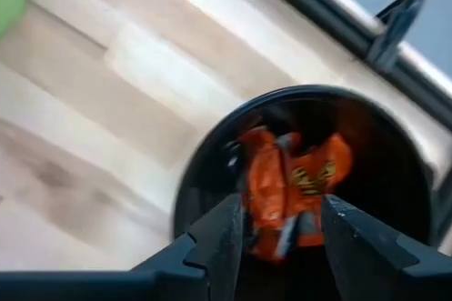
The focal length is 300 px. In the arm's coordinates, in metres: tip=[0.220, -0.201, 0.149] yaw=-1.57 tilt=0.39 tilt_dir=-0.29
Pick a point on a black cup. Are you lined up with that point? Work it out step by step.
Black cup: pixel (381, 181)
Spot straight below the gripper: (257, 187)
Offset right in the image ≈ 0.083 m
Offset up in the image ≈ 0.006 m
Image right, in the arm's axes = (cos(yaw), sin(yaw)) = (cos(-1.57), sin(-1.57)) = (0.001, -1.000)
Image up, in the arm's axes = (-sin(yaw), cos(yaw)) = (1.000, 0.001)
Move = offset right × image right + offset up × image up = 0.083 × (0.001, -1.000) + 0.006 × (1.000, 0.001) = (0.006, -0.083) m
Target = tip + move = (0.220, -0.201) + (0.006, -0.083) = (0.226, -0.284) m
Length of the move = √(0.006² + (-0.083)²) = 0.083 m
Lined up (within 0.02 m)? 0.083 ≥ 0.02, so no
